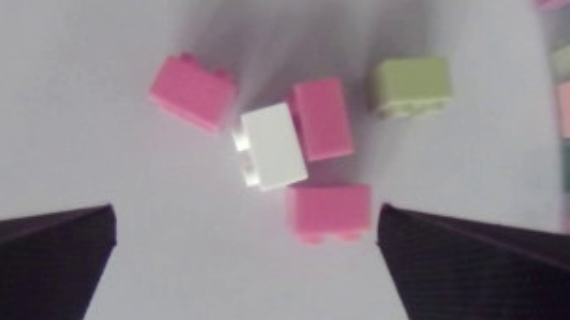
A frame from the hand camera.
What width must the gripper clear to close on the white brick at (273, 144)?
2.3 centimeters
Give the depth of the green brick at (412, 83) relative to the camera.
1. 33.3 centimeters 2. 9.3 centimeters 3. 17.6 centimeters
3
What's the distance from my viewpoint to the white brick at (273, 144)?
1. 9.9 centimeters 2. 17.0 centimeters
2
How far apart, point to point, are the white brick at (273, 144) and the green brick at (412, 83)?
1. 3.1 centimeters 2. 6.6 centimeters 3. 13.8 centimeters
2
